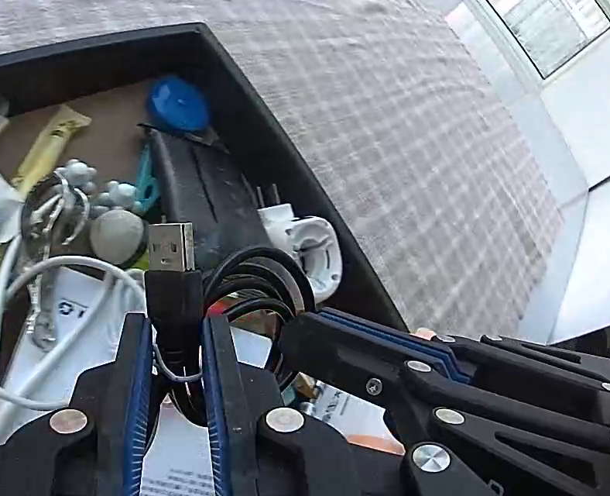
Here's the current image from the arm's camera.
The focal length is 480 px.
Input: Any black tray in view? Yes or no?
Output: Yes
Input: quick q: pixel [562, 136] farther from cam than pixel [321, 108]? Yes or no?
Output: Yes
